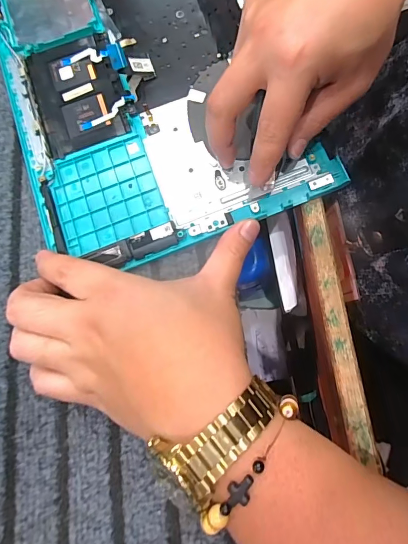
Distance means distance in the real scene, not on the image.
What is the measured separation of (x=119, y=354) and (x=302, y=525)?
0.126m

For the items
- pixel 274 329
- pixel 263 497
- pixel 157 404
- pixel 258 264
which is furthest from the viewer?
pixel 274 329

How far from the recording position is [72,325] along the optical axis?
25.2cm

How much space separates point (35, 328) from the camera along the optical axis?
10.12 inches

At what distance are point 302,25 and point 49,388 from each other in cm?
26.2

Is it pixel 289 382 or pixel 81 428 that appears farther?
pixel 289 382

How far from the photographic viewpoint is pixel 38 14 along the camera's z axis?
1.152 feet

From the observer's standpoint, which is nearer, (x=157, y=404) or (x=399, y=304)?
(x=157, y=404)

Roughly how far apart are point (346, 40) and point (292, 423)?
0.704 ft

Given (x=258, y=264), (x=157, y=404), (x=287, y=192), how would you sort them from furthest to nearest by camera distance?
(x=258, y=264) → (x=287, y=192) → (x=157, y=404)

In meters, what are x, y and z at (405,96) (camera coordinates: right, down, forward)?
(0.161, -0.142, 0.266)

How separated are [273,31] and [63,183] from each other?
0.201m

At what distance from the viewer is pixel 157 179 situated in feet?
0.999

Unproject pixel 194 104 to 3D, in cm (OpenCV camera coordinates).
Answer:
(-0.5, -14.2, 30.6)

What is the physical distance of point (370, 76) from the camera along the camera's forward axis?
0.708 ft

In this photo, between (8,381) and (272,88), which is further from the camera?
(8,381)

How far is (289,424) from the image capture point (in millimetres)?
213

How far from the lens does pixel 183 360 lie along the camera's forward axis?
0.220 meters

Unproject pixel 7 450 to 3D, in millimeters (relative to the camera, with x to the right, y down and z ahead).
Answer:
(-126, 115, 304)

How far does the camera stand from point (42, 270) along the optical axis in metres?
0.292

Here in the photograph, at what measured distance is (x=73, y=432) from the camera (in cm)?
29.6

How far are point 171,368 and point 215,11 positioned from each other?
293mm

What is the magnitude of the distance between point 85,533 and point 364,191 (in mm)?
322
